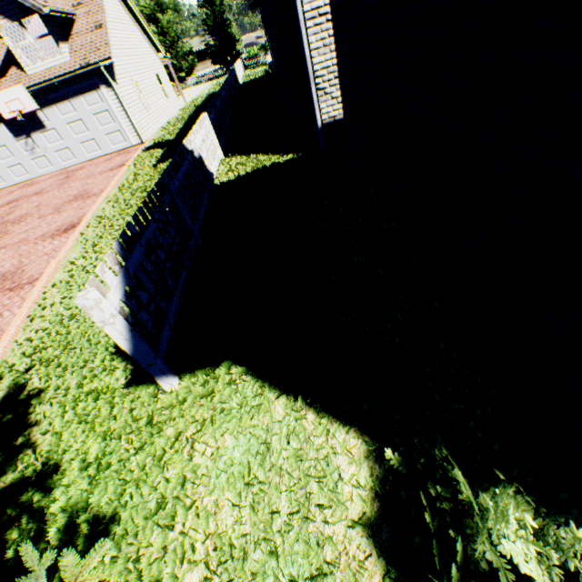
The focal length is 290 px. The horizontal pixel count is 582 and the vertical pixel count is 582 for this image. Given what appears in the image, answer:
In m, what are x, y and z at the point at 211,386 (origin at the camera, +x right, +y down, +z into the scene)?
(-0.86, 1.03, 3.13)

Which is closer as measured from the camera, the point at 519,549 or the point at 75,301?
the point at 519,549

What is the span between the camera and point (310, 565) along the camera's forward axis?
202 cm

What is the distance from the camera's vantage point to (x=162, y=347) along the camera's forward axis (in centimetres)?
317

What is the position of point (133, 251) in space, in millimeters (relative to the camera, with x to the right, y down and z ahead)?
(-1711, -429, 3156)

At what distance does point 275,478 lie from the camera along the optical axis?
2459 mm

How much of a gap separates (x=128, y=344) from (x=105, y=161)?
16029 mm

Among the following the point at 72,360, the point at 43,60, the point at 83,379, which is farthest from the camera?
the point at 43,60

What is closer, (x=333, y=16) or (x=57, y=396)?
(x=333, y=16)

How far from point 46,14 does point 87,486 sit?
1796cm

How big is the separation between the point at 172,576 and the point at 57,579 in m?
1.14

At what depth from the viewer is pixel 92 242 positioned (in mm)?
7652

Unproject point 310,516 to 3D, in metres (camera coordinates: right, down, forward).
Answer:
(0.15, 1.67, 2.16)

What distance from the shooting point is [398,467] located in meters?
2.09

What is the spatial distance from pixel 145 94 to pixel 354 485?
70.7ft

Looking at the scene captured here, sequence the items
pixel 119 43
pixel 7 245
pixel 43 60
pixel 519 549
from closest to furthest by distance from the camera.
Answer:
pixel 519 549 → pixel 7 245 → pixel 43 60 → pixel 119 43

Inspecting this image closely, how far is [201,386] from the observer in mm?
3051

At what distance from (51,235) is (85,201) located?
2.16 meters

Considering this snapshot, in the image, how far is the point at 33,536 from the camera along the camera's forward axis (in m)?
2.84

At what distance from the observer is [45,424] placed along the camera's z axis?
4180mm

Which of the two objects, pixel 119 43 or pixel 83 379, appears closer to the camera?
pixel 83 379

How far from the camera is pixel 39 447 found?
3.92m

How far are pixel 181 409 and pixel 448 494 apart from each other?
2.43 metres
